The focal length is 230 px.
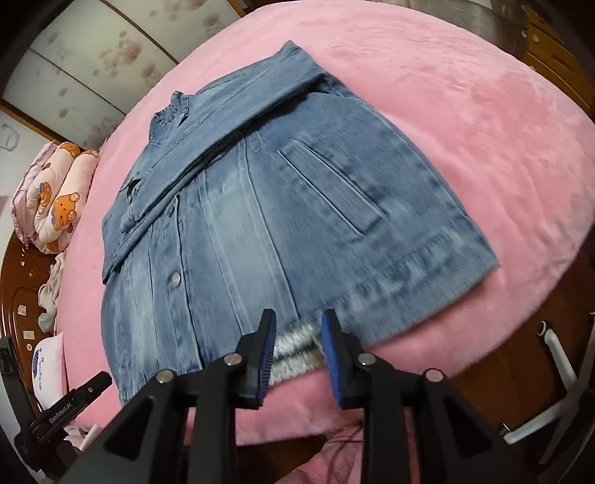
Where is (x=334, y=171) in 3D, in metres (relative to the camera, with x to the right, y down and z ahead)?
(0.030, -0.068, 0.175)

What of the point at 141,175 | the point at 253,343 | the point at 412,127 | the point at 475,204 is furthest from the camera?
the point at 141,175

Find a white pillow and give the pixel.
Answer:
[47, 365]

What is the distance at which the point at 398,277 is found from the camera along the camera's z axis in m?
0.13

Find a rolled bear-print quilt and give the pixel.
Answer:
(56, 197)

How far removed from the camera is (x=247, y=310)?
172 mm

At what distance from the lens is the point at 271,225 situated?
0.19 m

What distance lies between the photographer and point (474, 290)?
111 mm

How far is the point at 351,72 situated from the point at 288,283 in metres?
0.25

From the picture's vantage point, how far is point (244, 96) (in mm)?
280

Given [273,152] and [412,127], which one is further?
[273,152]

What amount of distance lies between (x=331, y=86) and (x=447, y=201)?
19.2 centimetres

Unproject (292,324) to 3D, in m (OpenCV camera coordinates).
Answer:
(-0.004, 0.048, 0.154)

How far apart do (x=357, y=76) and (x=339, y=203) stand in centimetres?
17.5

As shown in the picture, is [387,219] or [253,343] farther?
[387,219]

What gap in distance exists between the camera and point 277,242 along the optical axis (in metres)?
0.18

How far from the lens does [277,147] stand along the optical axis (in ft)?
0.70

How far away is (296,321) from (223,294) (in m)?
0.07

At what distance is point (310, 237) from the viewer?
16.8 cm

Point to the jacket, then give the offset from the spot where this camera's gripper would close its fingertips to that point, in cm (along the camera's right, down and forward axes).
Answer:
(279, 209), offset (-1.6, -7.5, 5.8)
